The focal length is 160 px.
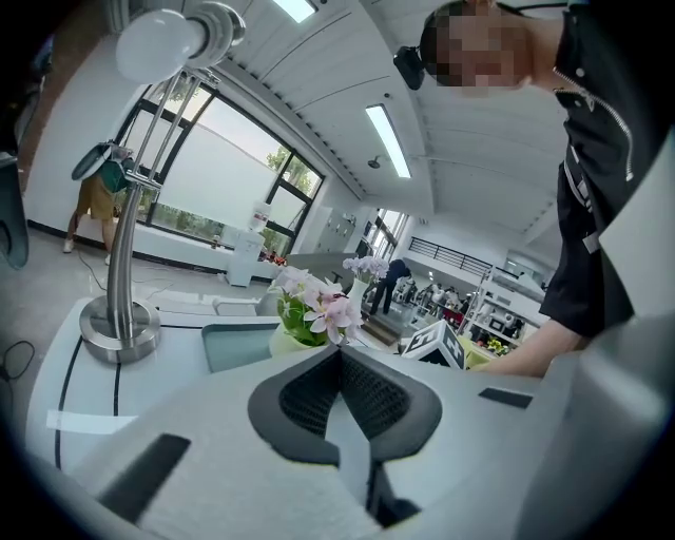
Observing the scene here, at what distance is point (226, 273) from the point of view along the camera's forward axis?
231.0 centimetres

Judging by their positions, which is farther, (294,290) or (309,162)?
(309,162)

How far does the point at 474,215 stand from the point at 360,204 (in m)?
2.76

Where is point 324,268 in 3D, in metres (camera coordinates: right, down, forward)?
(-0.248, 0.006, 3.057)

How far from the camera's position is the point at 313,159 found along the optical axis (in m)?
2.85

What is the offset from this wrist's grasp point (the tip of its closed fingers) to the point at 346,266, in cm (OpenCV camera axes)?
(2.8, -6.0, 50.8)

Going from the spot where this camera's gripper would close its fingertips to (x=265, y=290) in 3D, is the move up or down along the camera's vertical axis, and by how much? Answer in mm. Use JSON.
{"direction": "down", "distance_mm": 342}

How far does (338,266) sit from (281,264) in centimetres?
118.2

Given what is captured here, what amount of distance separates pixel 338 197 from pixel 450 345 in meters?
3.82

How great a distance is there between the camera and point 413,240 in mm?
5068

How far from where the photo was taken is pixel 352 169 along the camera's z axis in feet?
10.40

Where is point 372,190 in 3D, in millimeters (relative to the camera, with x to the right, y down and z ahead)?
(901, -1969, 3740)

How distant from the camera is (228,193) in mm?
2202

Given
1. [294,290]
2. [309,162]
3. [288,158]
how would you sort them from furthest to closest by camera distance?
[309,162]
[288,158]
[294,290]

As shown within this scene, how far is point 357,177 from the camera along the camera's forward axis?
3.46 m

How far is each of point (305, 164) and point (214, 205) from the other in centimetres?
195.3

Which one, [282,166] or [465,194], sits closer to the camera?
[465,194]

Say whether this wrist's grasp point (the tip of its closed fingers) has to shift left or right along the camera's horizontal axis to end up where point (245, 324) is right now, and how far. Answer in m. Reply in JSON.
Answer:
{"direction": "left", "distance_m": 0.232}

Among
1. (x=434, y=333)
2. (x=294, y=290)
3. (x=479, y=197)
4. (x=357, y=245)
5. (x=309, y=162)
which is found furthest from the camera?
(x=357, y=245)

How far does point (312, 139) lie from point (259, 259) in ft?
7.98

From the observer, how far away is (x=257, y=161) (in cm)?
232.4

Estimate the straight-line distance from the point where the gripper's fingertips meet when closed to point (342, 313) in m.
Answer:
0.16

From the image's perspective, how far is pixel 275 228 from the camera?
124.43 inches

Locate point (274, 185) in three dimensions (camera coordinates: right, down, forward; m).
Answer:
(-1.173, -1.565, 2.688)

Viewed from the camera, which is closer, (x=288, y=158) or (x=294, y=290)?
(x=294, y=290)

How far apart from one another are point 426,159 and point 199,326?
2629mm

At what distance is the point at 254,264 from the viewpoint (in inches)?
91.76
